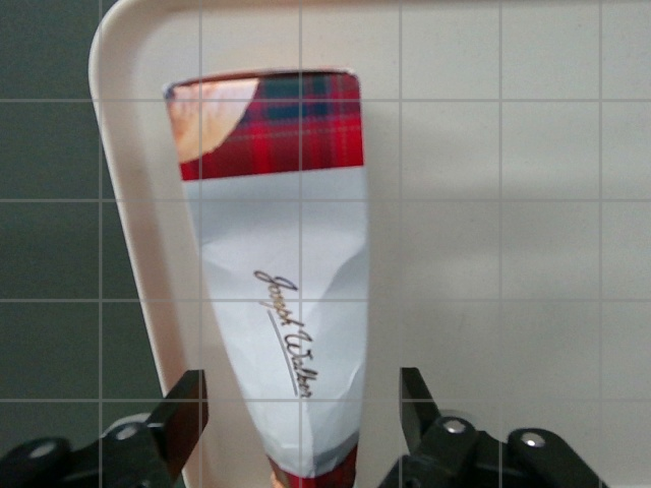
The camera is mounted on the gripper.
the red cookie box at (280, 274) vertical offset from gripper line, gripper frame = Up 54 mm.
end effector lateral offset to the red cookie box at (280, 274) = Left 1 mm.
